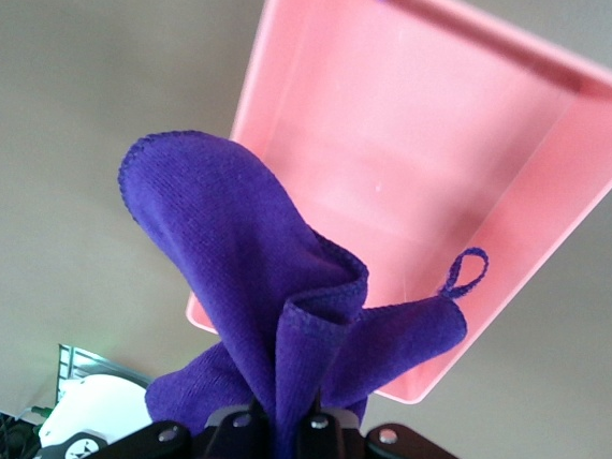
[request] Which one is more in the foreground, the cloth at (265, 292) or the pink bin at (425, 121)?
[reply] cloth
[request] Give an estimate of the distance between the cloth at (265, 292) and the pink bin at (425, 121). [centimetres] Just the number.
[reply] 27.3
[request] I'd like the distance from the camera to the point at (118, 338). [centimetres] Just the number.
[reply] 57.9
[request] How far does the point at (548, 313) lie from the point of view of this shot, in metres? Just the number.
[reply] 0.434
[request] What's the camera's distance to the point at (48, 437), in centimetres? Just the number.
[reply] 56.5
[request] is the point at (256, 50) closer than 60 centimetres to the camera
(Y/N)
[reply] Y
